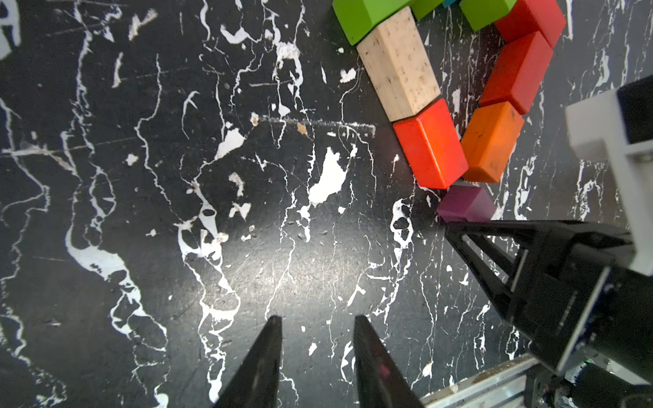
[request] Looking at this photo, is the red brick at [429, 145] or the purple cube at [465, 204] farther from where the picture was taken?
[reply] The purple cube is further away.
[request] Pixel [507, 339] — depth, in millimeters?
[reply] I'd say 284 millimeters.
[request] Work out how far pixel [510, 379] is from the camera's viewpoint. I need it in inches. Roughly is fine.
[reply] About 12 inches.
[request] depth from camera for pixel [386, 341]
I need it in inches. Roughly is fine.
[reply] Close to 8 inches.
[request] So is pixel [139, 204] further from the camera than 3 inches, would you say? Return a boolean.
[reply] True
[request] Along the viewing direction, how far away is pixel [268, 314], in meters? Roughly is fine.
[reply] 0.17 meters from the camera.
